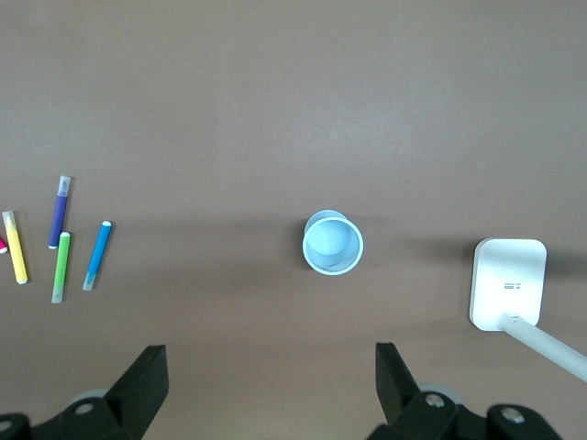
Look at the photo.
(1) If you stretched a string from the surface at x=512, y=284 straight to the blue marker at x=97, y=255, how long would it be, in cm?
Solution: 73.1 cm
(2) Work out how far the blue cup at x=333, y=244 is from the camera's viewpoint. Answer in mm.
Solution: 616 mm
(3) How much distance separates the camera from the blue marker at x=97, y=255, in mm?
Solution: 626 mm
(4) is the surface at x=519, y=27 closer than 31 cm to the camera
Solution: no
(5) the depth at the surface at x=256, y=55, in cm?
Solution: 58.5 cm
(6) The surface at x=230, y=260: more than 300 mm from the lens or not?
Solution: yes
